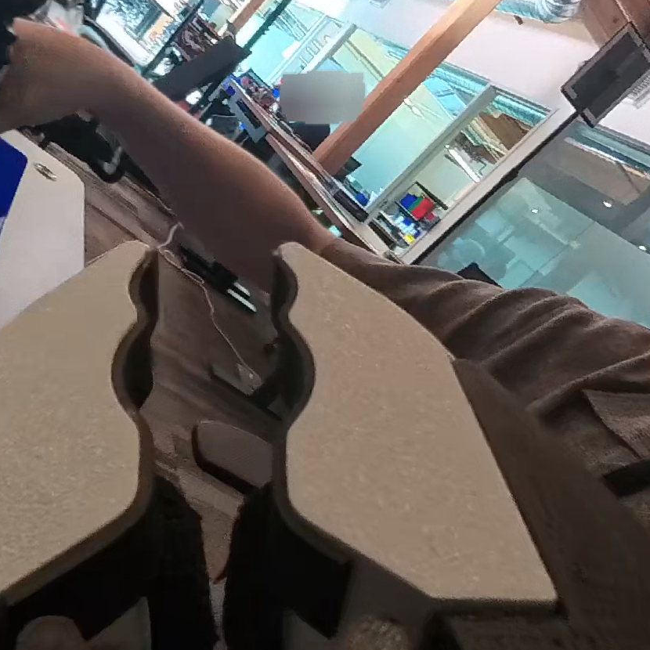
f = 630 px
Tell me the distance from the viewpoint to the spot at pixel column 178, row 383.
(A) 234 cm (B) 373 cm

A

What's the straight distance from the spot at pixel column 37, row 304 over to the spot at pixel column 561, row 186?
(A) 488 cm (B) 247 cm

A

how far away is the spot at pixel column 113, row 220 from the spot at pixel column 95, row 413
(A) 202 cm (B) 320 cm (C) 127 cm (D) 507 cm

B

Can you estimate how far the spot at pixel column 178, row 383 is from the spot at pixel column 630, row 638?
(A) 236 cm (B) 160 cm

A

